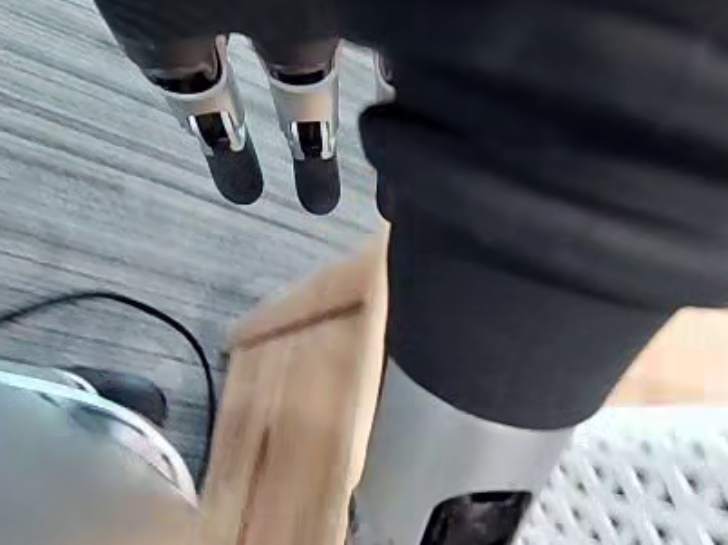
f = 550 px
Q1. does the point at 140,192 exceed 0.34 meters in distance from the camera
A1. Yes

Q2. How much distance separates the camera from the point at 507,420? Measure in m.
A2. 0.063

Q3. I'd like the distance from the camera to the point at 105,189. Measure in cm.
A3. 58.1

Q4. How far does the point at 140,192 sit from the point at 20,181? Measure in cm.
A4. 10.8

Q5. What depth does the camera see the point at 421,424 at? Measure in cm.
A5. 6.7

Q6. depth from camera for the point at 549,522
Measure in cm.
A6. 17.4

